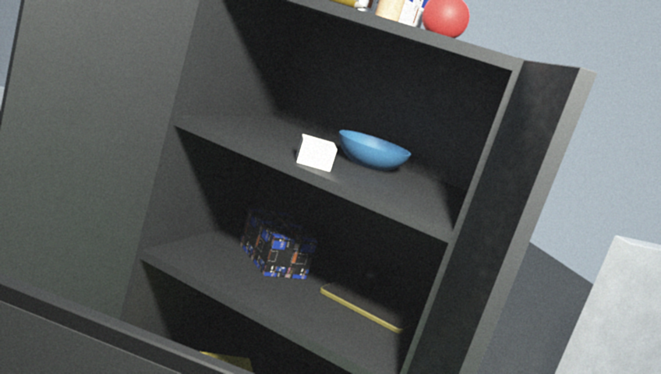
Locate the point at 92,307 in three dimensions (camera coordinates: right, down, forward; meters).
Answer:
(-0.356, 0.180, 0.976)

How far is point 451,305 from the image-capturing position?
69.1 centimetres

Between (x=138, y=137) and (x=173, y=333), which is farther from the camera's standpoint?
(x=173, y=333)

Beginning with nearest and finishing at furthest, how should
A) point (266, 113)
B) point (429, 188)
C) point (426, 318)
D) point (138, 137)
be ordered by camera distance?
point (426, 318) < point (138, 137) < point (429, 188) < point (266, 113)

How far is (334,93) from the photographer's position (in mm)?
1148

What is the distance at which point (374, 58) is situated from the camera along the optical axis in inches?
43.72

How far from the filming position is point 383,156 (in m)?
0.957

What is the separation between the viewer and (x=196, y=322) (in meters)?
1.222

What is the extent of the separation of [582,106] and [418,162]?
0.579m

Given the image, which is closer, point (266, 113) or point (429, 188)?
point (429, 188)

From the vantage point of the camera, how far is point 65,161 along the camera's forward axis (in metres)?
0.866

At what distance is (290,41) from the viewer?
1140mm

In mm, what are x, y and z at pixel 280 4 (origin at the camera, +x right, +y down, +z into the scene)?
(-82, -298, 1067)

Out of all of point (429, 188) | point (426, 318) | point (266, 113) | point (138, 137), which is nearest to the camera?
point (426, 318)

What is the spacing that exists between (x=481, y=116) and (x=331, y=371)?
534 millimetres

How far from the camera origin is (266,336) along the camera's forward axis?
4.113 ft

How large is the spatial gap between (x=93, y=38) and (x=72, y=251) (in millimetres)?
301

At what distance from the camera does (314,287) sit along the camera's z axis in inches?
41.23

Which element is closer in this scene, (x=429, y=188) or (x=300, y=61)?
(x=429, y=188)

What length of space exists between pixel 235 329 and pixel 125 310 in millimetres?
315

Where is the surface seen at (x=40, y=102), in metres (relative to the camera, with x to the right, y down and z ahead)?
(-0.363, -0.106, 0.816)

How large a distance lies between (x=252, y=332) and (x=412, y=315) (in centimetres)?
35.8

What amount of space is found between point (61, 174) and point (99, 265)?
16.0 cm
